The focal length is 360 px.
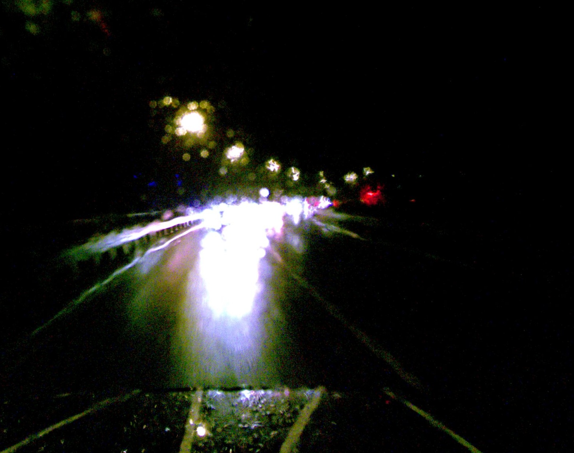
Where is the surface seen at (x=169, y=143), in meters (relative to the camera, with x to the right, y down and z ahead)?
(-10.26, -7.42, 30.59)

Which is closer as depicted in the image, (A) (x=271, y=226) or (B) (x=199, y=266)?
(B) (x=199, y=266)

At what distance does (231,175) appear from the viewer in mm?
78112

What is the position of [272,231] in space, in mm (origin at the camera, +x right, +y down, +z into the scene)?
(-771, 276, 20122)

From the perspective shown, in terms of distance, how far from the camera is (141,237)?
1183cm

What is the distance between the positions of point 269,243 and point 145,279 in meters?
7.75

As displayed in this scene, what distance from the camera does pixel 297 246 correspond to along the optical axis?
45.2ft

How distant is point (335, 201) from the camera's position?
77.8 meters

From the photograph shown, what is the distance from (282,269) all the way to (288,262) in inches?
39.3

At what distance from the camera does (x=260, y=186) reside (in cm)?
7965

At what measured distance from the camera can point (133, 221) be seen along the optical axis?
2022 cm

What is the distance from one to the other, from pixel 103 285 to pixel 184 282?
1.66 metres

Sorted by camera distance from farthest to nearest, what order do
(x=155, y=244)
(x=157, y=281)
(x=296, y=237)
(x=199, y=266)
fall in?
(x=296, y=237) > (x=155, y=244) > (x=199, y=266) > (x=157, y=281)

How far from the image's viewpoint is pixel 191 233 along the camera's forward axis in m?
18.8

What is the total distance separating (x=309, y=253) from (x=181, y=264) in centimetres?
411

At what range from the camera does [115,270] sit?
817cm

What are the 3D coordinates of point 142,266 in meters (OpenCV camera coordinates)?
(-3.81, 1.11, 9.21)

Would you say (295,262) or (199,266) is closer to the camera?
(199,266)

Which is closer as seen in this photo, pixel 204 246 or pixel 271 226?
pixel 204 246

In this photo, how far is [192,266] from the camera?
9.19m

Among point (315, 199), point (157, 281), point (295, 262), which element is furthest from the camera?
point (315, 199)

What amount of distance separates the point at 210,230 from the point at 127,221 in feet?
15.8

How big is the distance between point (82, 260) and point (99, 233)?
9366 millimetres
